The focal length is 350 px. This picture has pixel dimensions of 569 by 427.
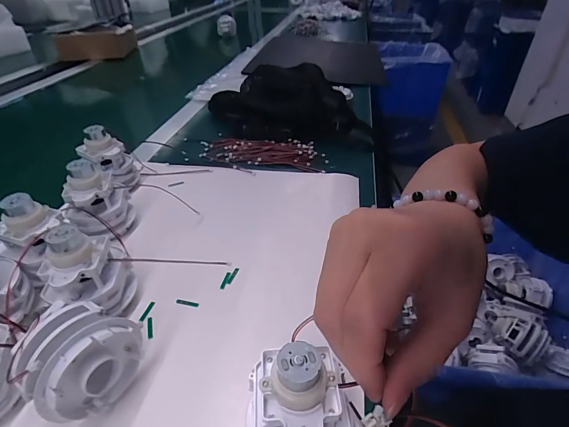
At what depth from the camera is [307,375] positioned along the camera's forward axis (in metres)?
0.179

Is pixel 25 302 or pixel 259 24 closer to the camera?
pixel 25 302

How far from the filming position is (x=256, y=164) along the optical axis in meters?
0.519

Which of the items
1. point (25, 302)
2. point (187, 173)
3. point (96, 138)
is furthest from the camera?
point (187, 173)

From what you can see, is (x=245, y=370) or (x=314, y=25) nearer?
(x=245, y=370)

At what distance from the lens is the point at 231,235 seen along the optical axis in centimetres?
40.3

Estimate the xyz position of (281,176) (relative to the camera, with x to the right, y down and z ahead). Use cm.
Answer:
(-0.4, -5.4, 50.0)

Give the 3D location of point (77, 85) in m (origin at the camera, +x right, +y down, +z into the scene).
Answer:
(-0.689, -0.424, 1.148)

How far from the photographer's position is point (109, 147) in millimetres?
434

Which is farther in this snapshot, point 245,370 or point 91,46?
point 91,46

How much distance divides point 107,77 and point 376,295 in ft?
4.143

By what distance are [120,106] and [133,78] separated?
0.142 m

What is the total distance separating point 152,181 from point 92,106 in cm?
94.8

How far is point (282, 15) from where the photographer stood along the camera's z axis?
2328 millimetres

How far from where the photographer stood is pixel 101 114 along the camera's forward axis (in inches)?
49.71

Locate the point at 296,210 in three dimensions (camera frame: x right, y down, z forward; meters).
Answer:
(0.015, -0.004, 0.431)

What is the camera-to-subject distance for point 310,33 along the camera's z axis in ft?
4.974

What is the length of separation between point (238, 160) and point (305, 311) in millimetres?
283

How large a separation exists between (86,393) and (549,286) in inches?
31.80

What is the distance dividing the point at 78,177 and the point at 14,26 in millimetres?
1154

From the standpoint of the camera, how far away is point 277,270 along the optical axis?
36.6 centimetres

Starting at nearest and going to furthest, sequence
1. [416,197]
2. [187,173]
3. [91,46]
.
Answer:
[416,197] → [187,173] → [91,46]

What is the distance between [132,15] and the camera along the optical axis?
6.401 feet
